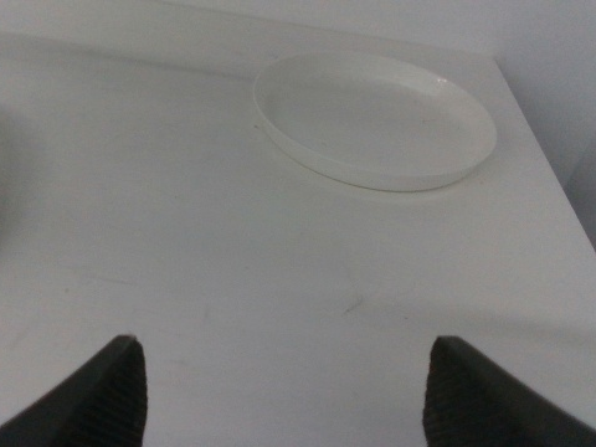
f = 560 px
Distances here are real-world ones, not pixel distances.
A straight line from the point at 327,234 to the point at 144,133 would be fifteen centimetres long.
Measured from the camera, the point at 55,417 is eight centimetres away.
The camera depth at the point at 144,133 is thirty-nine centimetres.
